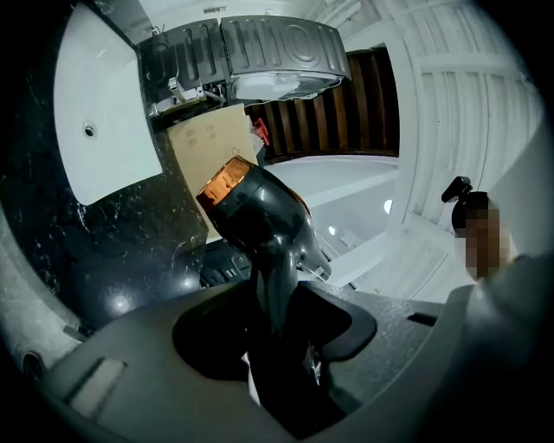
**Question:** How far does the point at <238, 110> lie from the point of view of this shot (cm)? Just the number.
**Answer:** 37.2

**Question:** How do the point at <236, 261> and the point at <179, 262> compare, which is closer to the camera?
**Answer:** point at <179, 262>

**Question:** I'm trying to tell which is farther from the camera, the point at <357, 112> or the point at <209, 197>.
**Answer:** point at <357, 112>

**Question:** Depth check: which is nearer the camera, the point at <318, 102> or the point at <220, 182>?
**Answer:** point at <220, 182>

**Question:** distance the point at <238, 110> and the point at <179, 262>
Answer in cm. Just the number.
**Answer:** 51.0

